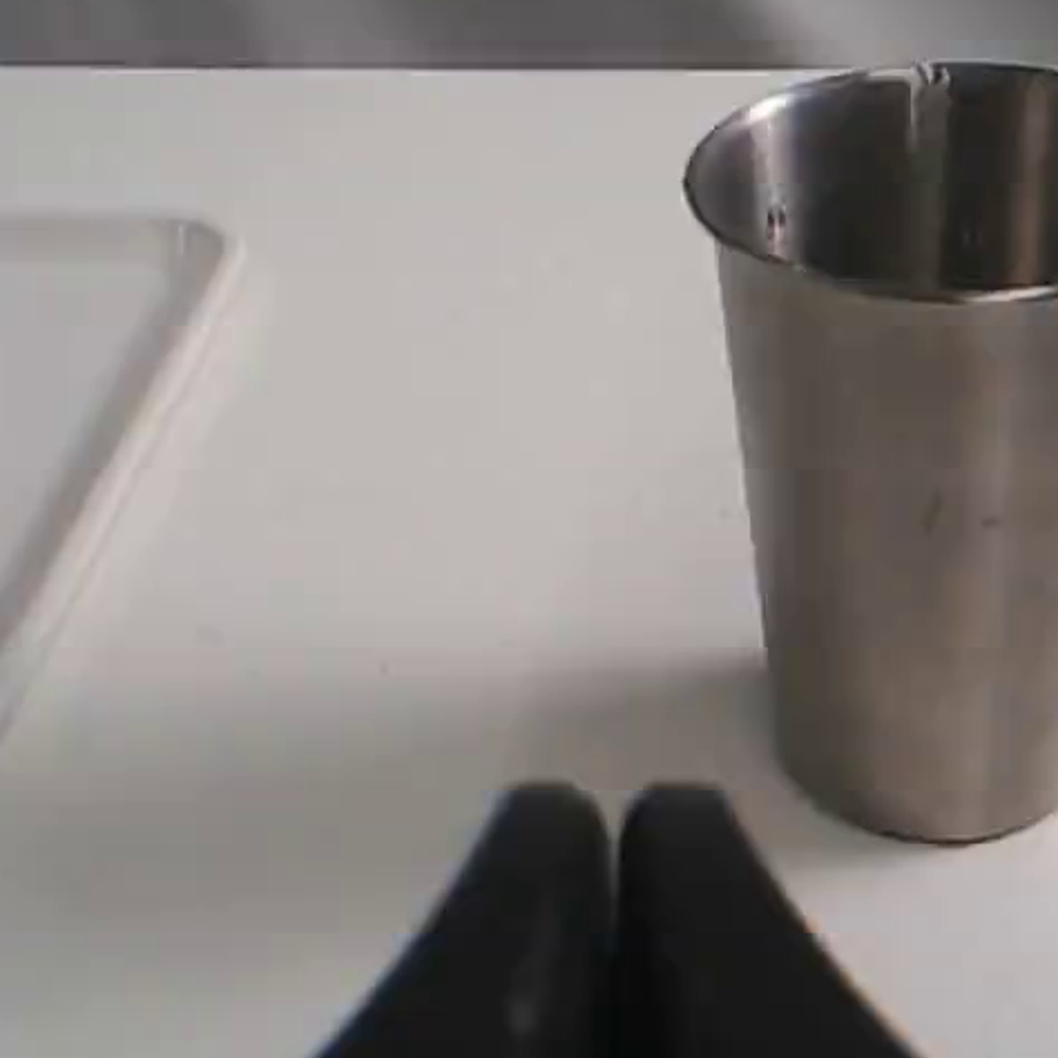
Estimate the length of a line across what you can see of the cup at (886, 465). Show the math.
Actual size ≈ 14.1 cm
Edges: (798, 787), (998, 64)
Apparent size = √((998 - 798)² + (787 - 64)²) = 750 px
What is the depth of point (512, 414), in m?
0.517
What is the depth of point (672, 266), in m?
0.585
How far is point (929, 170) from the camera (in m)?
0.369
